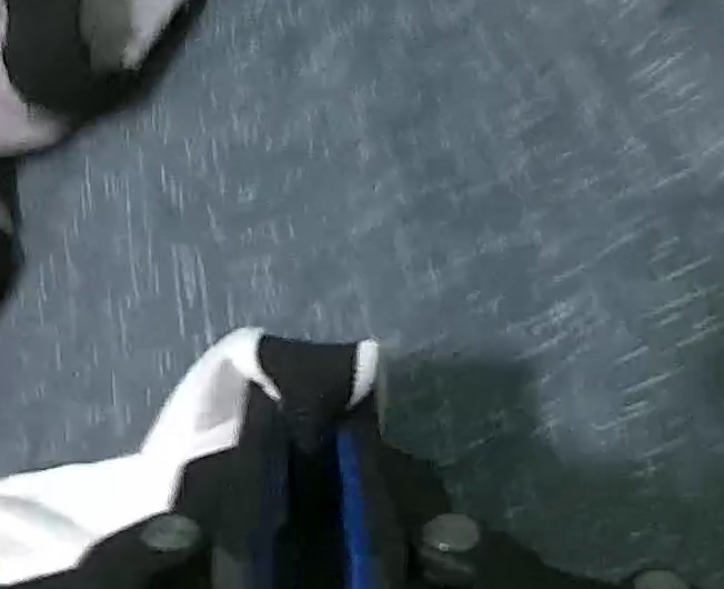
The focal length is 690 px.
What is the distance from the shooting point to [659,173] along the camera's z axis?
0.154 meters

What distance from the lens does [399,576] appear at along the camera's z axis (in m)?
0.078

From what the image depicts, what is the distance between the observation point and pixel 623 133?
0.162 m

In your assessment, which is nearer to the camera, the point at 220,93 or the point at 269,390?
the point at 269,390

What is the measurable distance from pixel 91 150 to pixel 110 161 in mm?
18

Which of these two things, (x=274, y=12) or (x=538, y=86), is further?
(x=274, y=12)

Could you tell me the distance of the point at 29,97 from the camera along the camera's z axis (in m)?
0.242

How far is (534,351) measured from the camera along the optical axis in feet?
0.498

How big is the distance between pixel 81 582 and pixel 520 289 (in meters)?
0.118

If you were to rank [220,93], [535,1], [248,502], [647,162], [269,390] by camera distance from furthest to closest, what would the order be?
[220,93] → [535,1] → [647,162] → [269,390] → [248,502]

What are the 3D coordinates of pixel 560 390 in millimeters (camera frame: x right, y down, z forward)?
(44, 21, 146)

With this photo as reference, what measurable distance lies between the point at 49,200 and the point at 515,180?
18.8 centimetres

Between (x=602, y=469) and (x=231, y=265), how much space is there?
0.120 meters

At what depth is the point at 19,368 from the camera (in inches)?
8.83

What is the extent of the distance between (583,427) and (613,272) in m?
0.036

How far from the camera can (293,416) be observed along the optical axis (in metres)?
0.115

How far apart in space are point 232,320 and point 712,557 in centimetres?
13.9

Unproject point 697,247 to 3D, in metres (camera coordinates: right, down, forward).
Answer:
(0.077, -0.009, 0.143)

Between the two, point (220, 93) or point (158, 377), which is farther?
point (220, 93)

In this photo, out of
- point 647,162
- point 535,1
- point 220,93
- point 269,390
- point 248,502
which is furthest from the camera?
point 220,93

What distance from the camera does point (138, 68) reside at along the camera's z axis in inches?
10.38

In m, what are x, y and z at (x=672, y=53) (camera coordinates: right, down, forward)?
(0.085, -0.063, 0.164)

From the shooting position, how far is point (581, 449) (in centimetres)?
13.8
